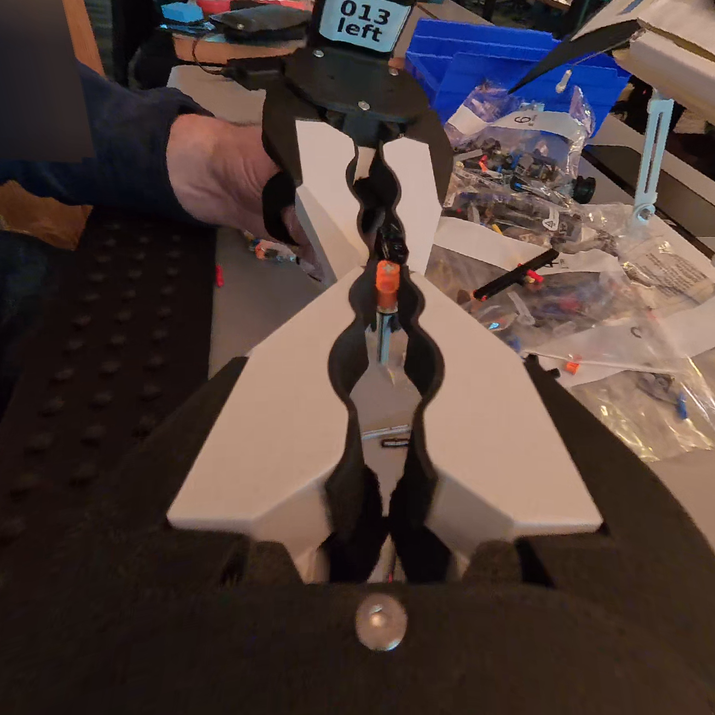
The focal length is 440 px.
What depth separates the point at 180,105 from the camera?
0.301 m

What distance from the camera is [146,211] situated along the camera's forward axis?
1.152 ft

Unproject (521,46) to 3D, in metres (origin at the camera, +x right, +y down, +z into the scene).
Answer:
(0.291, -0.554, 0.708)

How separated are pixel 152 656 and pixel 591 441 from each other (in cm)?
6.9

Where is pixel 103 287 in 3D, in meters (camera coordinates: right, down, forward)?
(-0.172, -0.051, 0.310)

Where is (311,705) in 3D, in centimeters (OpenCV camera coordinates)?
(-0.4, 3.4, 4.7)

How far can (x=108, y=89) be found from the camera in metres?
0.311

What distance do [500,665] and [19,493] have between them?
239 millimetres

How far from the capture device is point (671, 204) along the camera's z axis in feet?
1.706

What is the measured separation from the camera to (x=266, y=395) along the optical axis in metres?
0.087

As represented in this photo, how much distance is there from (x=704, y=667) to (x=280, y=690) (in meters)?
0.047

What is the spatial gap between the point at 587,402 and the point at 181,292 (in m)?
0.293

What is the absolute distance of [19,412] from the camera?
245mm

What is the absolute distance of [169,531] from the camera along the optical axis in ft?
0.220

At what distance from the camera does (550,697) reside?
46mm

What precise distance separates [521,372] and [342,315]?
4.4cm

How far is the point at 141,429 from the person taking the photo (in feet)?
0.793
